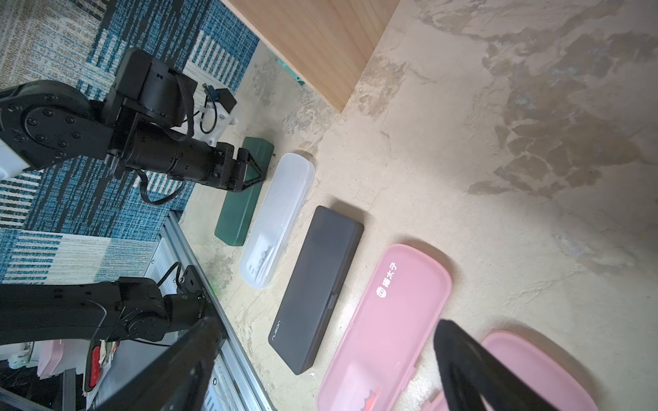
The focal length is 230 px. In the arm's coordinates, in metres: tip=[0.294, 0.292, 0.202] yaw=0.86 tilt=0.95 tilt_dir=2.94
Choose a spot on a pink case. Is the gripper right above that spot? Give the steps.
Pink case: pixel (394, 321)
Where the gripper would land: (422, 308)
Offset right in the picture ≈ -0.030 m
Offset up in the picture ≈ -0.014 m
Picture right, in the arm's axes = (cos(yaw), sin(yaw)) = (cos(0.86), sin(0.86)) = (0.652, 0.758)
Picture up, in the arm's axes = (-sin(yaw), cos(yaw)) = (-0.758, 0.652)
Move = offset right * picture right + offset up * picture up = -0.030 * (0.652, 0.758) + (-0.014) * (-0.758, 0.652) = (-0.009, -0.032) m
New position = tip + move = (0.294, 0.292) + (-0.009, -0.032) = (0.285, 0.260) m
Distance to move = sqrt((-0.009)^2 + (-0.032)^2) = 0.033 m
Lined up (within 0.02 m)? 0.033 >= 0.02, so no
